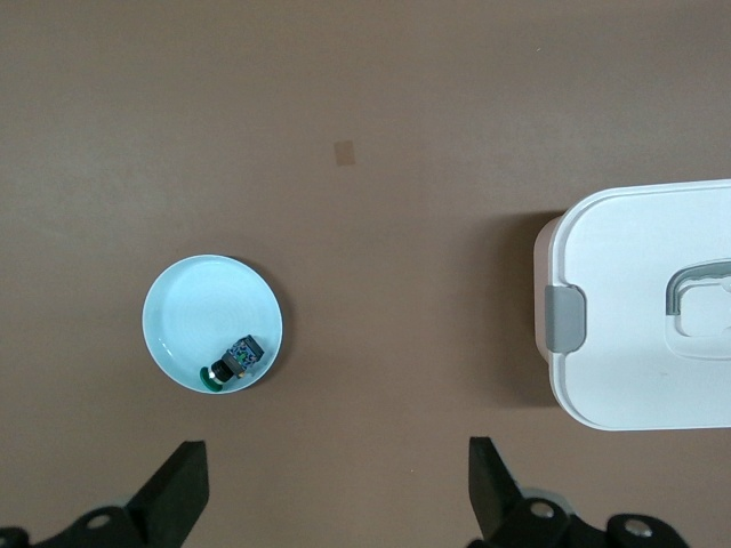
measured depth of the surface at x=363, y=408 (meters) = 0.60
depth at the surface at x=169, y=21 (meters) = 0.54
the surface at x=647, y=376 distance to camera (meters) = 0.42
